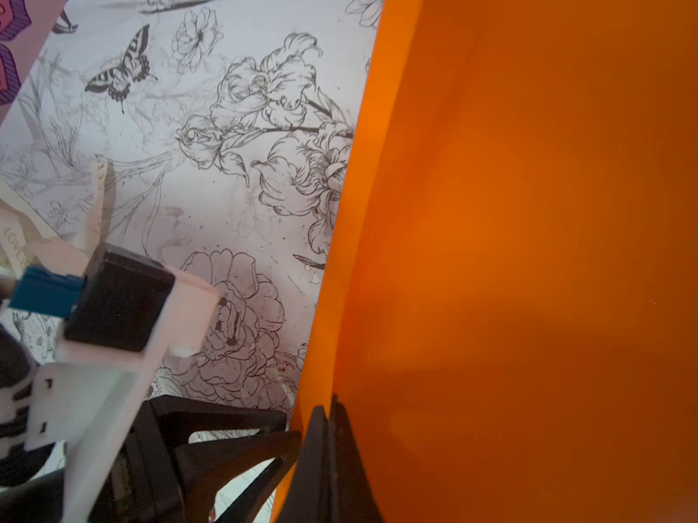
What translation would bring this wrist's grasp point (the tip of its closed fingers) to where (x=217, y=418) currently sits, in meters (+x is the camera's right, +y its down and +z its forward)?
(-0.066, 0.034, 0.066)

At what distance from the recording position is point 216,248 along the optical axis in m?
0.23

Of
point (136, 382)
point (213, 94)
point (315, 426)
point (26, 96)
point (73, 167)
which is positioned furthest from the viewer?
point (26, 96)

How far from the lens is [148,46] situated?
0.27m

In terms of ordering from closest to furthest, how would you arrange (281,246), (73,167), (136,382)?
(136,382)
(281,246)
(73,167)

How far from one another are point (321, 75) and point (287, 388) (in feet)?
0.74

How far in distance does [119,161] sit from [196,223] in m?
0.11

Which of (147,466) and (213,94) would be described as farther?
(213,94)

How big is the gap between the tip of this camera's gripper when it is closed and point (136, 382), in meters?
0.07

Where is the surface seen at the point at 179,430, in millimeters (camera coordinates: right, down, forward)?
(-88, 82, 149)

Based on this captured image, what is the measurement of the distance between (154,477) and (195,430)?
0.04 meters

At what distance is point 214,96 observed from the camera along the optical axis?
24.8 cm

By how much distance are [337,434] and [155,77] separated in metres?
0.33

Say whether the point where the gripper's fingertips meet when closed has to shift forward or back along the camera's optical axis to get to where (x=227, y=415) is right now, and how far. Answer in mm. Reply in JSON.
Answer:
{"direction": "forward", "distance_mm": 70}

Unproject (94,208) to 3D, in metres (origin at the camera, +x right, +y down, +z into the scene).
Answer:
(-0.226, -0.044, 0.243)

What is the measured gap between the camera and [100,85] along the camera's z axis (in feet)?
0.91

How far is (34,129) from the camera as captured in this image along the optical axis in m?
0.29

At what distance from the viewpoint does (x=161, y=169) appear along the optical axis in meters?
0.25

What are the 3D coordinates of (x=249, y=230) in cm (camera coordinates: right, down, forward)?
(-7.8, -2.3, 22.4)

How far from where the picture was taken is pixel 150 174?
9.83 inches

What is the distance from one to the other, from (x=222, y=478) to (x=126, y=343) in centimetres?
7.2

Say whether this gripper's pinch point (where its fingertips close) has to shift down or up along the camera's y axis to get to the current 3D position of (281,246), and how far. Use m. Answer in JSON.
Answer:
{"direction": "up", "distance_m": 0.059}

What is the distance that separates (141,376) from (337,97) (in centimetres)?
21.0

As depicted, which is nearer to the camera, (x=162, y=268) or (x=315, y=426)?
(x=315, y=426)

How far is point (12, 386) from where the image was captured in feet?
0.29

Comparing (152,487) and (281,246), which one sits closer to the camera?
(152,487)

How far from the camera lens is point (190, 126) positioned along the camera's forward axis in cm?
24.8
